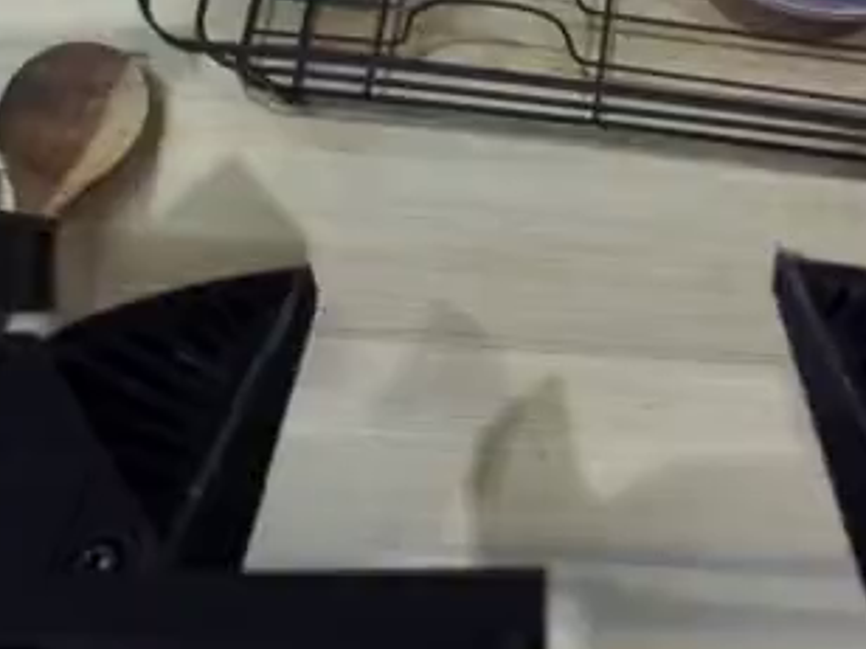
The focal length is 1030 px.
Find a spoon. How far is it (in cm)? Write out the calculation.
Pixel: (71, 119)
Edge pixels: (18, 75), (113, 171)
Apparent size = √((113 − 18)² + (171 − 75)²) = 135 px
Actual size ≈ 6.5 cm
Distance from the camera = focal length × actual size ÷ apparent size = 1030 × 6.5 ÷ 135 = 49.6 cm
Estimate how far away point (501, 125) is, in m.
0.498
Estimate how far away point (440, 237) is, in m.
0.483
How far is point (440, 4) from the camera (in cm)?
51.6
